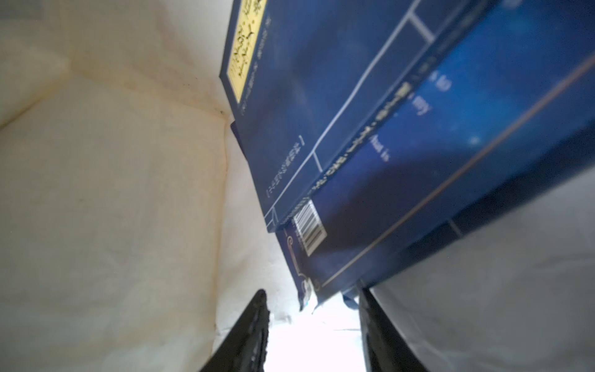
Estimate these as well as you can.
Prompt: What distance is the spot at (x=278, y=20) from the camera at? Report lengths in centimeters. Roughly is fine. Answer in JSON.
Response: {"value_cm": 10}

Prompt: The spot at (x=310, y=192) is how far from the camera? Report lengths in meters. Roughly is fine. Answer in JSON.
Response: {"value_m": 0.10}

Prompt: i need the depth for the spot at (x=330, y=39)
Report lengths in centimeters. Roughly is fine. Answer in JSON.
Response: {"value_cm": 8}

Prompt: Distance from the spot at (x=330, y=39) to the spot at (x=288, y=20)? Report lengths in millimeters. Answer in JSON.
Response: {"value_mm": 30}

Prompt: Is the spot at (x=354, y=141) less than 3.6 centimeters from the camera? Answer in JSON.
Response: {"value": false}

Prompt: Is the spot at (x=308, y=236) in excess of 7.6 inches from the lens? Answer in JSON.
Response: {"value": false}

